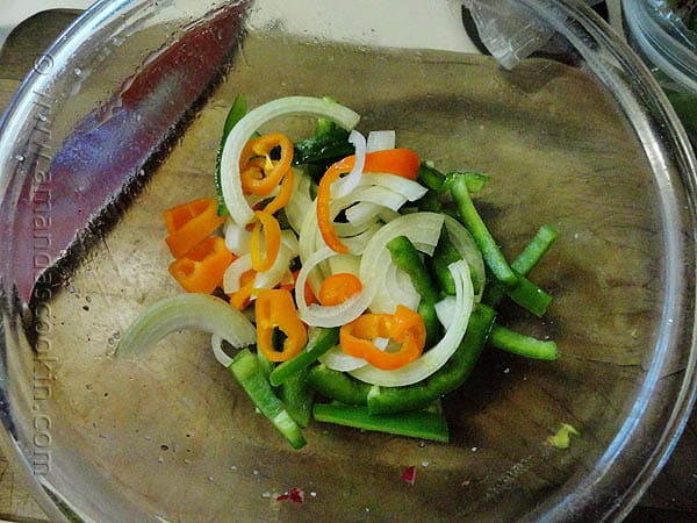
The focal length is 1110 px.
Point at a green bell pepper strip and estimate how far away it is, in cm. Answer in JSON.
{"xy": [385, 421], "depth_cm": 41.2}
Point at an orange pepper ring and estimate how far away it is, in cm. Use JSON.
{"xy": [385, 328], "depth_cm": 40.3}
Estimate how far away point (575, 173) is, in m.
0.44
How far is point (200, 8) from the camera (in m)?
0.45
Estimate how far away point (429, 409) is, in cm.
41.7
